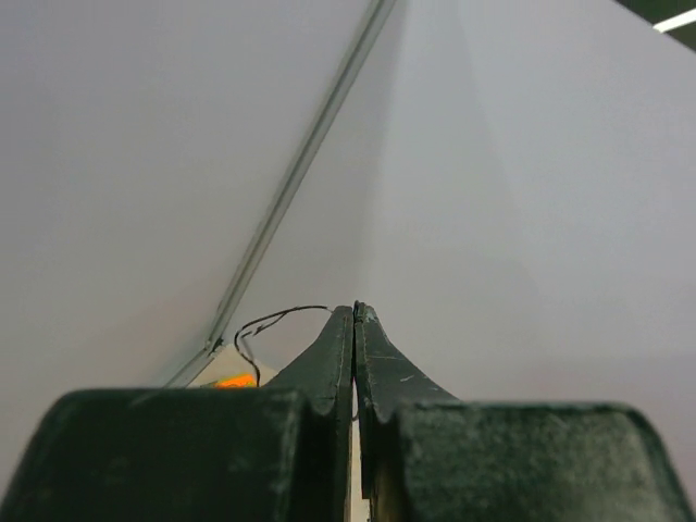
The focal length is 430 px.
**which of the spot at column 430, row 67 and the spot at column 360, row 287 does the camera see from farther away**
The spot at column 360, row 287.

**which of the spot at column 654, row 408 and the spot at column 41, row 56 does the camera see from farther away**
The spot at column 654, row 408.

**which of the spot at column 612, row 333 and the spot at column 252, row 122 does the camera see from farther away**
The spot at column 612, row 333.

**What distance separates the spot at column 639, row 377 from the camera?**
Approx. 82.9 centimetres.

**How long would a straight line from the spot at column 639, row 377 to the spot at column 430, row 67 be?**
Approx. 71.7 centimetres.

